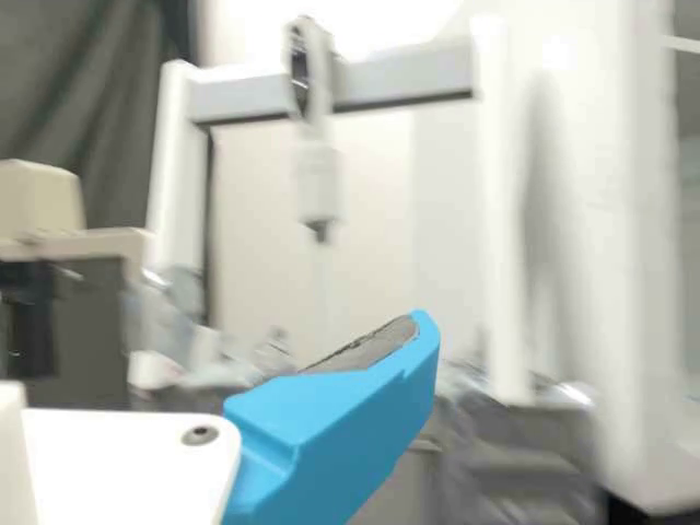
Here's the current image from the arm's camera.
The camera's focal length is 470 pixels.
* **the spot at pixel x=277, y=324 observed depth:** 1232 mm
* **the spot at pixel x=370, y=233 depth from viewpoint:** 1179 mm
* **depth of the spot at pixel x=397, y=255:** 1156 mm
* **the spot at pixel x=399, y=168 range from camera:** 1153 mm
